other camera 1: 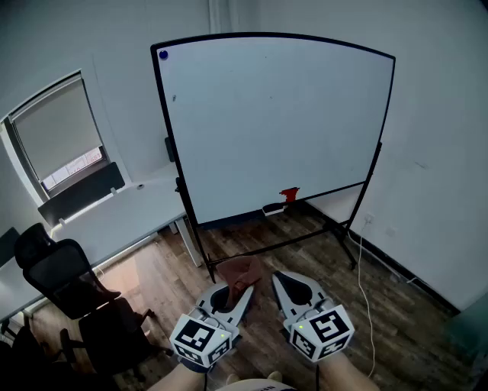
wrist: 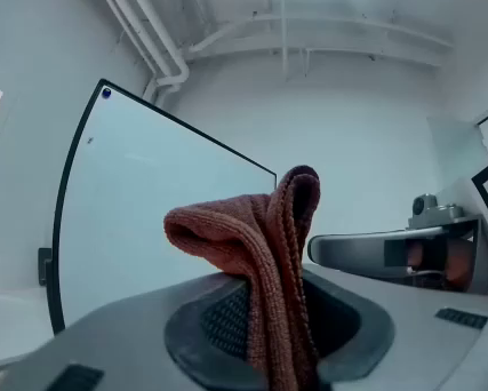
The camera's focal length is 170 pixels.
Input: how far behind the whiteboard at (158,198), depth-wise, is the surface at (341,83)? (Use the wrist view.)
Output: roughly 3.1 ft
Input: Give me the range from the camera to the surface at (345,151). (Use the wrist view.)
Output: roughly 4.8 ft
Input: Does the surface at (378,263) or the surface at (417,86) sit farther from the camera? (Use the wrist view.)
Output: the surface at (417,86)
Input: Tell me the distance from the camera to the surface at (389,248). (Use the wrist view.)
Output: roughly 0.3 ft
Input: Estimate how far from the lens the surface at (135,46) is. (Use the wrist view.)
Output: roughly 4.2 ft
